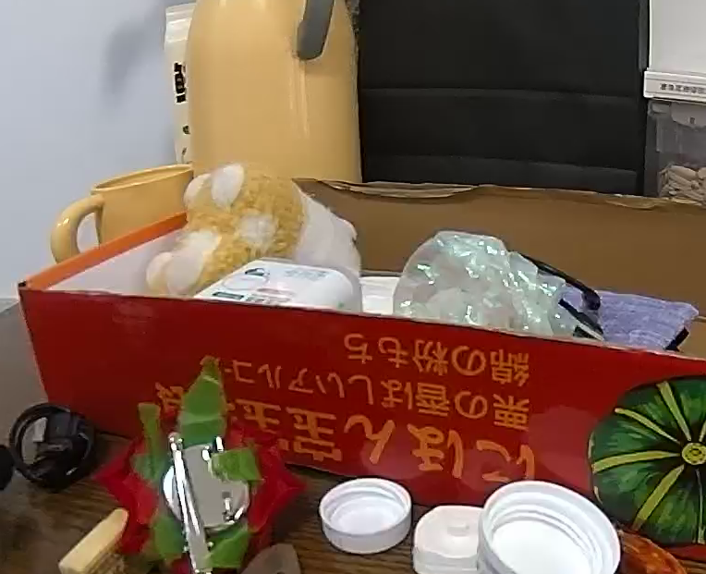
Tell me how far into the scene the red-and-green foil ornament at (x=199, y=492) sits, measured from the camera.
Seen from the camera, the red-and-green foil ornament at (x=199, y=492) lies at a depth of 7.8 in.
What's the range from the camera to the larger white ribbed lid at (x=550, y=547)?
From the viewpoint of this photo, the larger white ribbed lid at (x=550, y=547) is 6.8 in away.
Is the small square white cap at (x=448, y=543) out past 20 in from the camera?
no
Depth estimate for the round white cap at (x=365, y=515), please.
From the lens, the round white cap at (x=365, y=515) is about 8.3 in away.
